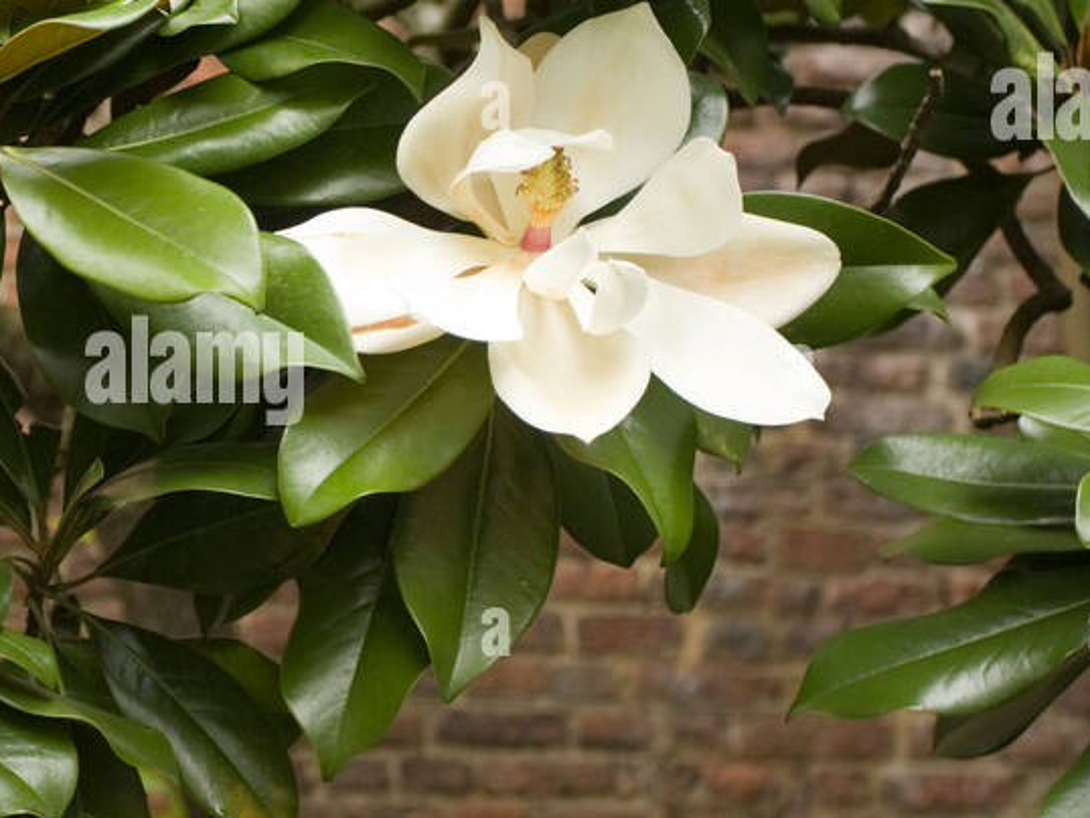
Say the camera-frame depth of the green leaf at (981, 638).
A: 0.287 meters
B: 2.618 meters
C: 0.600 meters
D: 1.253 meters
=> D
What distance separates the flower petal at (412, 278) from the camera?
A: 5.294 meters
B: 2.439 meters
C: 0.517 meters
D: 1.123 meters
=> D
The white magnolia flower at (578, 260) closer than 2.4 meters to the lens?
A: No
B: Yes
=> B
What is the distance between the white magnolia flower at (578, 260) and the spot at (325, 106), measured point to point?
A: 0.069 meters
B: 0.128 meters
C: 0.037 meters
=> B
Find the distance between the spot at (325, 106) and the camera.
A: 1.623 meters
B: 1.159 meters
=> B
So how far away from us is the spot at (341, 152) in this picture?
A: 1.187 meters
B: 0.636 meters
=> A
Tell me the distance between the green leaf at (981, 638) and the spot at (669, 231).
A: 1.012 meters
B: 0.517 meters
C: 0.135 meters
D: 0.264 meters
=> D
